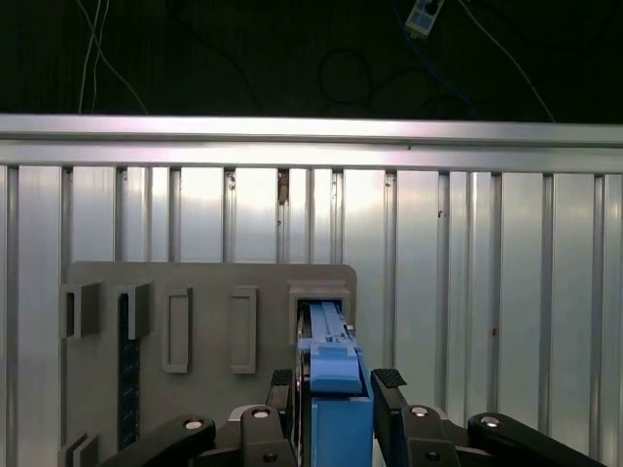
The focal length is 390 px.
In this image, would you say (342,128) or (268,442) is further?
(342,128)

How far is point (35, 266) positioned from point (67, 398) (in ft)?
0.326

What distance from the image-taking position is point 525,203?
0.947 feet

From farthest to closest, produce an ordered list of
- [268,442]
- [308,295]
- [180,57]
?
1. [180,57]
2. [308,295]
3. [268,442]

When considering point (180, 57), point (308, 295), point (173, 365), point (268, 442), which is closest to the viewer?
point (268, 442)

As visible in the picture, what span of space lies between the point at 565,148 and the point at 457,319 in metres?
0.152

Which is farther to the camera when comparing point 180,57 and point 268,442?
point 180,57

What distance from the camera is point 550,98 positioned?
43.80 inches

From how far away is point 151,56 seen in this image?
110.6cm

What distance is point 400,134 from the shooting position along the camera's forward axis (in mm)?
285

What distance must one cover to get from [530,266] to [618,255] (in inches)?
2.71

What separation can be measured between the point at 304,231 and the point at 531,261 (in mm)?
173

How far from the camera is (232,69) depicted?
3.622ft

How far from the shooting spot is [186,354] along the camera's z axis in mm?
268

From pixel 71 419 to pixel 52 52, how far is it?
1.214 metres

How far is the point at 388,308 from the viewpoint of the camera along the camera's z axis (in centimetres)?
28.8

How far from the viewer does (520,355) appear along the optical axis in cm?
28.9

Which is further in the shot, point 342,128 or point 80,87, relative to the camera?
point 80,87

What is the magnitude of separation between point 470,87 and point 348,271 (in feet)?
3.425

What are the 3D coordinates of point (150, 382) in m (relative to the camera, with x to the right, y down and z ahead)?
(-0.114, 0.104, 0.276)

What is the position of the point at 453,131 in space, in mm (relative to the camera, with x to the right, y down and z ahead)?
(107, -79, 286)

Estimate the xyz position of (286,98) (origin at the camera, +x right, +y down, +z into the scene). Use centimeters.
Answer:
(-6.4, -39.8, 110.5)

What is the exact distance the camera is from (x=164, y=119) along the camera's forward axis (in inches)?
11.13
